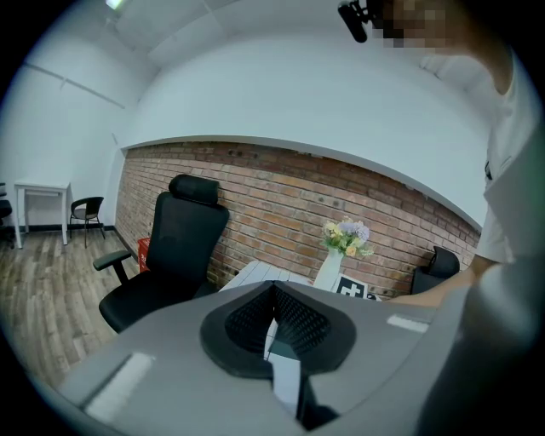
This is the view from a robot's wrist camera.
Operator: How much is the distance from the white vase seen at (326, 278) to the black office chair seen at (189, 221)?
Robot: 82.8 centimeters
